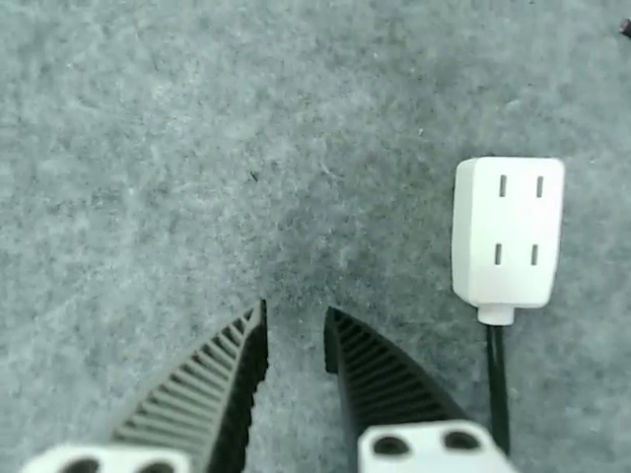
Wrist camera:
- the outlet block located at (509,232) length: 44 mm
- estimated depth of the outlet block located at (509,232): 132 mm
